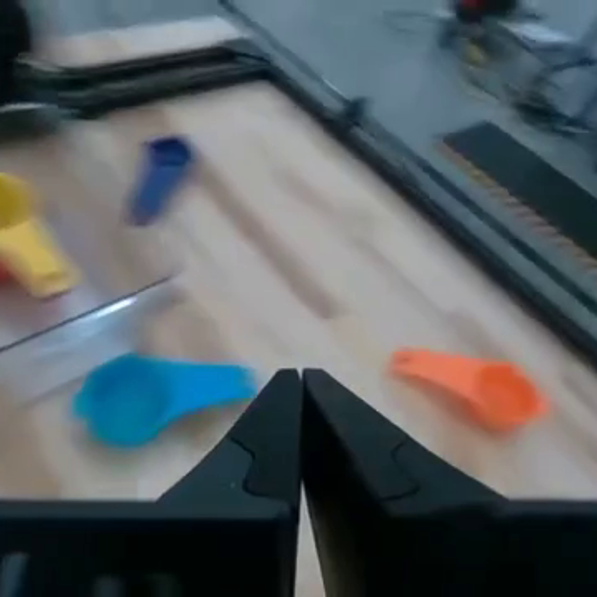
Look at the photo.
To be level with the orange measuring cup, the gripper must still advance 33.7 cm.
The left-right offset of the orange measuring cup with respect to the end effector is 20.6 cm right.
